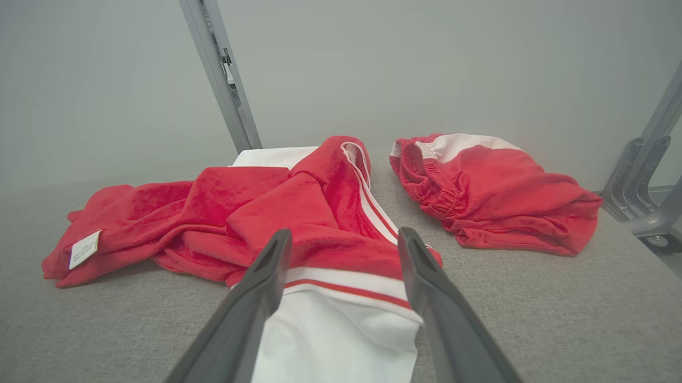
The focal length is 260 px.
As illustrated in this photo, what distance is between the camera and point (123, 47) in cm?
55.6

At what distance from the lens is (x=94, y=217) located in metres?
0.233

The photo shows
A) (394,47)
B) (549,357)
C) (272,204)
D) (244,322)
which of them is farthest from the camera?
(394,47)

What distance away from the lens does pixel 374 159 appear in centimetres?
36.3

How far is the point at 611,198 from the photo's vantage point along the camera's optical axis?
26.65 inches

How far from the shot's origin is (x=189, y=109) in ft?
2.074

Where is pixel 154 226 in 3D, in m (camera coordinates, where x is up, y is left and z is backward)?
(-0.012, 0.162, -0.226)

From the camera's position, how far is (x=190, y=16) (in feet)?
1.730

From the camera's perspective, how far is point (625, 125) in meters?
0.571

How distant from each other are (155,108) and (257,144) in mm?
255

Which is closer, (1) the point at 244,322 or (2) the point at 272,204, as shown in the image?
(1) the point at 244,322

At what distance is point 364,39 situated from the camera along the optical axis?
535mm

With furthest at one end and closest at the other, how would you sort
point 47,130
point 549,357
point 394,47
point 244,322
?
point 47,130 > point 394,47 > point 549,357 > point 244,322

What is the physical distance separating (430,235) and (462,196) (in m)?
0.045

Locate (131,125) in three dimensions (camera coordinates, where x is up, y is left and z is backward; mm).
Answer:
(222, 537, -659)

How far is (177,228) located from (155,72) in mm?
576

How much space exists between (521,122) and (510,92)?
7.8cm

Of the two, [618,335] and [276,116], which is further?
[276,116]

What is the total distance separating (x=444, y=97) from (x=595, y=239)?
18.08 inches

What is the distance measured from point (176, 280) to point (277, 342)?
0.364 ft

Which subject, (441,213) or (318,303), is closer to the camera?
(318,303)

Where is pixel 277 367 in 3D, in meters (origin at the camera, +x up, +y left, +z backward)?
(-0.090, 0.037, -0.151)

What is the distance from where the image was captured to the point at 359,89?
591 millimetres
